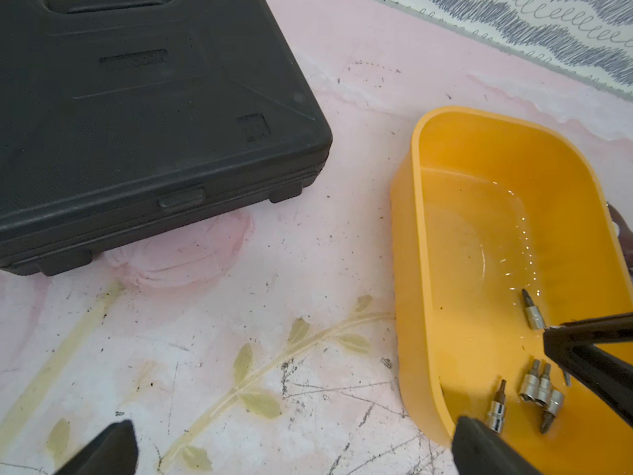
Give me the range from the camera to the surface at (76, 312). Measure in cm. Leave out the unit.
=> 21.3
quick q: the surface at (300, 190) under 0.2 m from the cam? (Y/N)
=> N
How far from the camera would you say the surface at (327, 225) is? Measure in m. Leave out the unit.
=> 0.287
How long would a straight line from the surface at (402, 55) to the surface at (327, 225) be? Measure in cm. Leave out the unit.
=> 22.8
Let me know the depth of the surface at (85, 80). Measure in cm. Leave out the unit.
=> 20.7
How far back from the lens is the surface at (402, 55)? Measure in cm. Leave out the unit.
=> 39.4
